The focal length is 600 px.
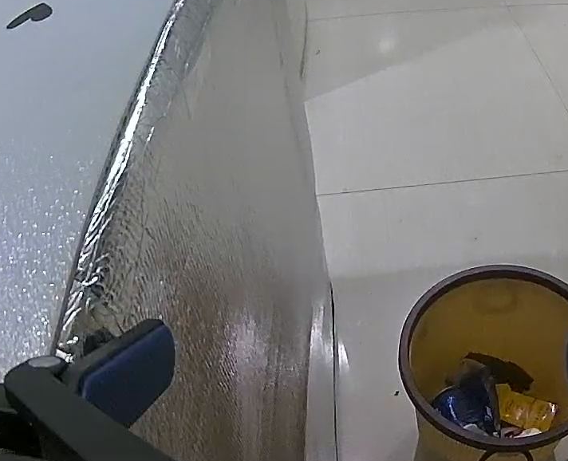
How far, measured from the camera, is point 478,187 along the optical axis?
117.4 cm

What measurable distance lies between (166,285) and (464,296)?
0.60 m

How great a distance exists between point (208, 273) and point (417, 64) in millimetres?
1391

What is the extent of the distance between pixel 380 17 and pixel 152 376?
5.766 feet

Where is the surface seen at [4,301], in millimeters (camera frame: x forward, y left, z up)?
(141, 72, -19)

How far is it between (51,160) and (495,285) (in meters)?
0.65

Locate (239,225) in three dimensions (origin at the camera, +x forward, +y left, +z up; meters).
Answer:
(0.325, 0.024, 0.003)

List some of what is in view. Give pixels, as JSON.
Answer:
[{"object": "bin", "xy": [428, 459]}]

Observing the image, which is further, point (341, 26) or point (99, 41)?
point (341, 26)

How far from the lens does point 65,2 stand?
0.913ft

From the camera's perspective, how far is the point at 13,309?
0.14 m

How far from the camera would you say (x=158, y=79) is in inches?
8.25

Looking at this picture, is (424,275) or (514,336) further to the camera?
(424,275)

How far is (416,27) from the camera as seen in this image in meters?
1.65

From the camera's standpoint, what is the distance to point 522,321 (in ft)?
2.47

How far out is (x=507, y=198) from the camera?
3.727 ft

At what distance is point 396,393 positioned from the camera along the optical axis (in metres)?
0.90

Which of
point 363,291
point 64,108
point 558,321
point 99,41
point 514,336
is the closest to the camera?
point 64,108
